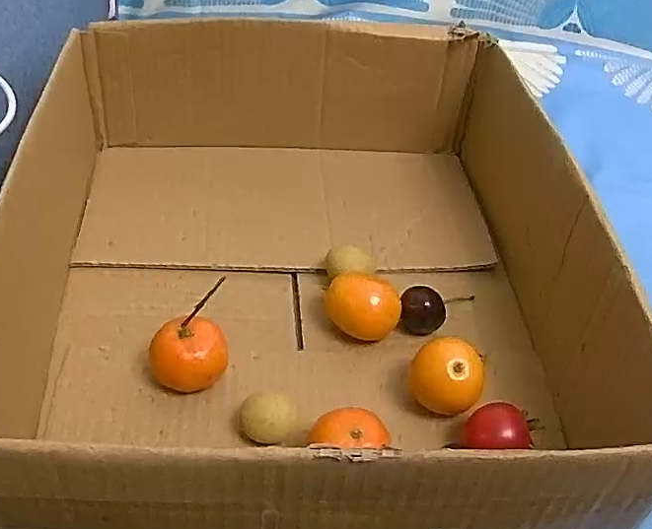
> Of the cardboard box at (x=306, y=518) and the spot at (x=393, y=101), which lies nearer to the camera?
the cardboard box at (x=306, y=518)
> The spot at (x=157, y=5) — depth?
around 0.717 metres
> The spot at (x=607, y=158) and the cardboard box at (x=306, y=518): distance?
around 0.489 metres
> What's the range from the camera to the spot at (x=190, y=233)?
around 0.455 metres
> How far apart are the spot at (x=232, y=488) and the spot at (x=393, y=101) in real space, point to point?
around 0.352 metres
